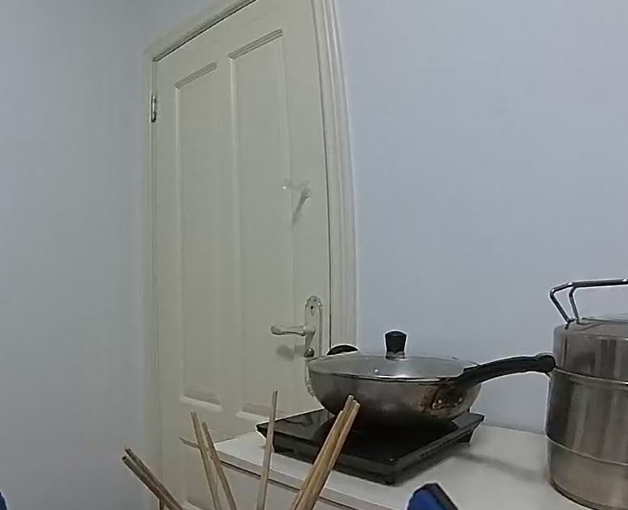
Query: Compute the depth of the point at (350, 197) in camera coordinates. I need it in m. Tell me briefly.
Result: Its depth is about 1.27 m.
Query: Between the point at (582, 346) and the point at (237, 180), what's closest to the camera? Tell me briefly.
Result: It's the point at (582, 346).
Query: Need depth of the point at (587, 385) from the camera. I need it in m. Tell me briefly.
Result: It's about 0.58 m away.
Query: Say the depth of the point at (416, 157). I need it in m. Tell me briefly.
Result: About 1.15 m.
Query: Which is closer: the point at (50, 229), the point at (294, 256)? Tell me briefly.
Result: Should be the point at (294, 256).
